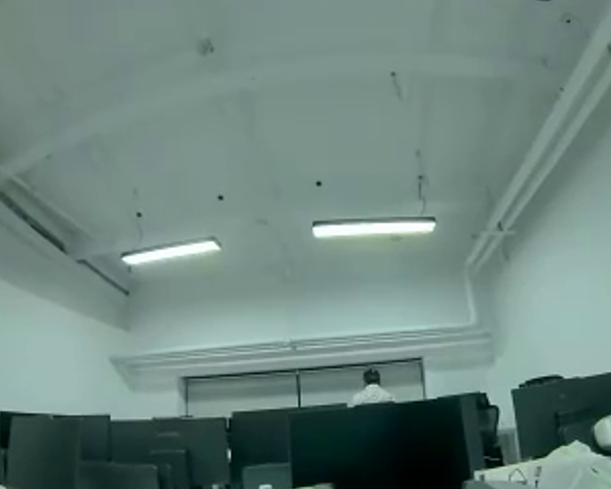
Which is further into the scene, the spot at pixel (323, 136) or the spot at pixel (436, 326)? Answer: the spot at pixel (436, 326)
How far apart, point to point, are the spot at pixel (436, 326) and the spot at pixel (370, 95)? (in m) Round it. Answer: 2.6 meters
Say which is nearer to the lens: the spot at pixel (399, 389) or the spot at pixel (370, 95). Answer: the spot at pixel (370, 95)
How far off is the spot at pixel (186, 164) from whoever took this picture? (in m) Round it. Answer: 3.1 meters
